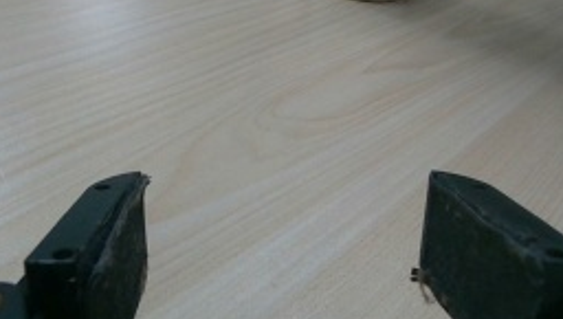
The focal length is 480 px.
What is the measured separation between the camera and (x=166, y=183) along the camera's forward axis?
0.177 meters

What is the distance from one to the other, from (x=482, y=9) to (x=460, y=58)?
0.099 metres

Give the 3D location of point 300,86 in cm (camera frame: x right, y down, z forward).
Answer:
(0.9, -3.7, 24.6)

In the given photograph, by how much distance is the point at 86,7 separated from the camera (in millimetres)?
287

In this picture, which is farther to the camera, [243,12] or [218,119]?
[243,12]

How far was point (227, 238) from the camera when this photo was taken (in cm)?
16.1

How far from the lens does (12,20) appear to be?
26.1cm

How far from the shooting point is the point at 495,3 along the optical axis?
387 mm

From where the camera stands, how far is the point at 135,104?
0.704 ft

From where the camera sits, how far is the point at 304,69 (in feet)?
0.860

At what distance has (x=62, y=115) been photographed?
0.200m

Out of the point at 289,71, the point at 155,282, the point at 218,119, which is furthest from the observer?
the point at 289,71

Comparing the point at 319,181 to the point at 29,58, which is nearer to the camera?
the point at 319,181

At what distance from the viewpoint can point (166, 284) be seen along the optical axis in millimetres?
143

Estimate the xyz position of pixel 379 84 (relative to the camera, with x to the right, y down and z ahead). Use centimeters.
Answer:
(5.1, -3.9, 25.9)

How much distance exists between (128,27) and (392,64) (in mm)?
154

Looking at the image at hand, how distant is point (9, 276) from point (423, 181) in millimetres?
156

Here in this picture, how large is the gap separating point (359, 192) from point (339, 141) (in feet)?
0.105

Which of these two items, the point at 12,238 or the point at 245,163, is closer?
the point at 12,238

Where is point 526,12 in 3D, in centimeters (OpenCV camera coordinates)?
(18.6, -11.2, 38.0)

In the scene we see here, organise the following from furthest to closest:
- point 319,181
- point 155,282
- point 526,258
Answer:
point 319,181 → point 155,282 → point 526,258

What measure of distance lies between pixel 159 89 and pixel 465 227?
0.572 ft

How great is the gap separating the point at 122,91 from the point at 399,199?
133 mm
